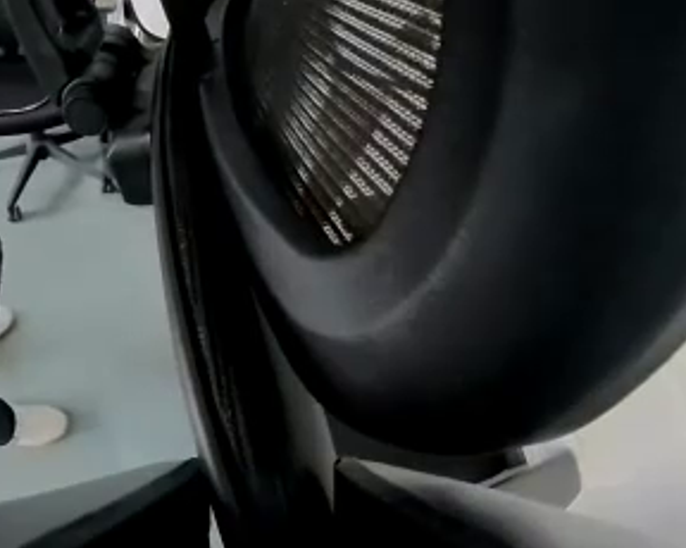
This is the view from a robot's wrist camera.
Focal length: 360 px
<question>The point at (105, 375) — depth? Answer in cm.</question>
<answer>86.9 centimeters or so.</answer>
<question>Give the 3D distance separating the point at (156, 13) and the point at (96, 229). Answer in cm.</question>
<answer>My estimate is 78.3 centimeters.</answer>
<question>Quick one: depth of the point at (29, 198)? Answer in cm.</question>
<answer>The point at (29, 198) sits about 108.5 centimeters away.</answer>
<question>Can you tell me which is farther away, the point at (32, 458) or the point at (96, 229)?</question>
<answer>That's the point at (96, 229).</answer>
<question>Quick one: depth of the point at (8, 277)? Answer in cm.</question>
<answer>About 88.3 centimeters from the camera.</answer>
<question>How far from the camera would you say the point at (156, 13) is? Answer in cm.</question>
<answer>Estimated at 83.2 centimeters.</answer>
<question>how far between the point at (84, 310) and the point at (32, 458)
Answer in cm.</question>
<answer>It's about 47.5 centimeters.</answer>
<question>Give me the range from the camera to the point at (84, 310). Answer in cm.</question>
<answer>That's 95.0 centimeters.</answer>
